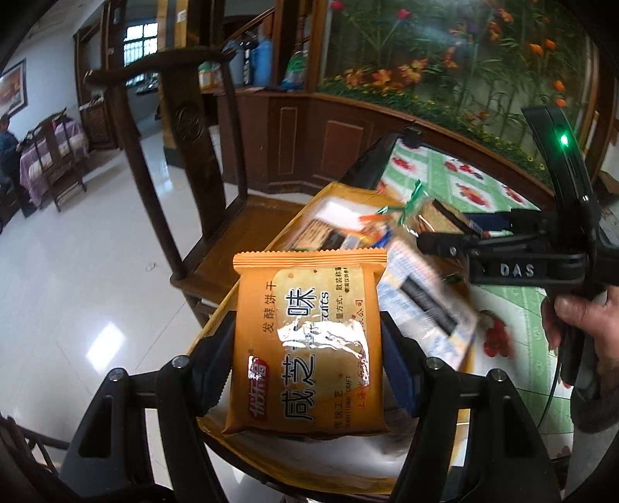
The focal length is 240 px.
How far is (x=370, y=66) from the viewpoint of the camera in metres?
0.983

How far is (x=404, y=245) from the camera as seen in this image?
6.32 inches

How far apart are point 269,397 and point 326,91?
149.9cm

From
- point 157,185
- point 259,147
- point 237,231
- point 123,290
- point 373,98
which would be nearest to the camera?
point 237,231

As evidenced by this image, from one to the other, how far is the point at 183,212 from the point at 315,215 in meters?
1.456

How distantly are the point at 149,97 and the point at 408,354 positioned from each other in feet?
14.583

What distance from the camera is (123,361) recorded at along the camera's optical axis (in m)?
0.732

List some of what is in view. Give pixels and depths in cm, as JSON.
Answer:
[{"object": "orange biscuit packet", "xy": [308, 341], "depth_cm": 9.7}]

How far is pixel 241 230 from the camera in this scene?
0.658 m

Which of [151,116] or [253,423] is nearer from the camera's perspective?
[253,423]

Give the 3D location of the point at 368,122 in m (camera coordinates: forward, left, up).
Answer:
(1.167, -0.353, 0.752)

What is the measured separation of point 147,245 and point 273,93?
1.163 meters

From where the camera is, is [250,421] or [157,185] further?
[157,185]

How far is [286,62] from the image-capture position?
109.7 centimetres

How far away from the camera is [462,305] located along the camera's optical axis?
156mm

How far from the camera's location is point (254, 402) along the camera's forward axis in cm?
8.4

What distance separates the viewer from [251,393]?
8.6 cm

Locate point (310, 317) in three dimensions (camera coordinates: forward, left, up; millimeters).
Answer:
(102, -2, -27)
